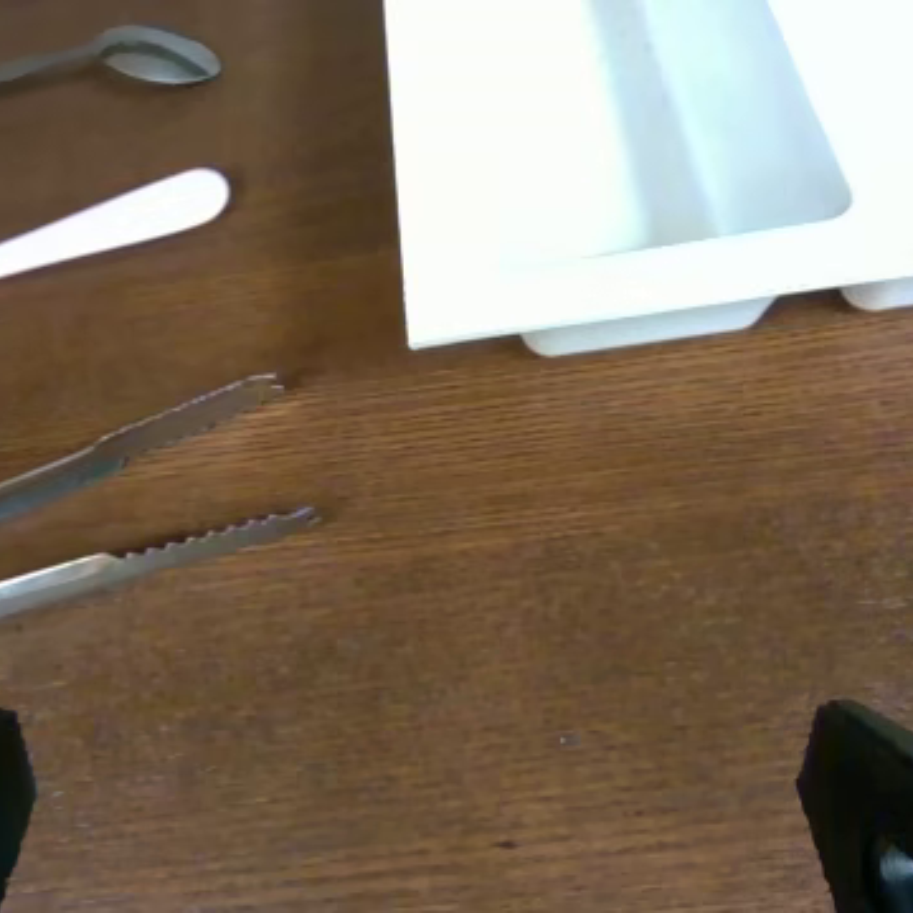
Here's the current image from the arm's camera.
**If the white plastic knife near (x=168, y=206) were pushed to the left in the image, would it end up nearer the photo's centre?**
No

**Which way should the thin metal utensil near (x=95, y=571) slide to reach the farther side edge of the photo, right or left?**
Right

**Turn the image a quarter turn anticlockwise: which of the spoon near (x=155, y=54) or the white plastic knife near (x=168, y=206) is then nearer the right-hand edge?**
The white plastic knife

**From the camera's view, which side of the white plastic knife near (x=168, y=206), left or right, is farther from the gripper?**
Left

